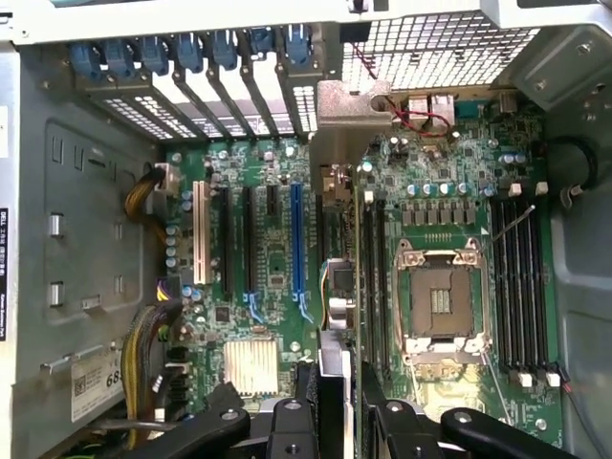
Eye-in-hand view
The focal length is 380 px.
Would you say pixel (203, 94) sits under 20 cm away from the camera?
No.
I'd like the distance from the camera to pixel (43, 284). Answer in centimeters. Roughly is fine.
20 cm.
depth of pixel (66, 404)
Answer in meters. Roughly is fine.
0.21 m.
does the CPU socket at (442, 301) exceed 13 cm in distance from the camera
Yes.
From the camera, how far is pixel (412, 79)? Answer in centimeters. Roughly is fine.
27 cm.
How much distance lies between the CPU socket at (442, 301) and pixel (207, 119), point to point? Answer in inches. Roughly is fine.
9 in.
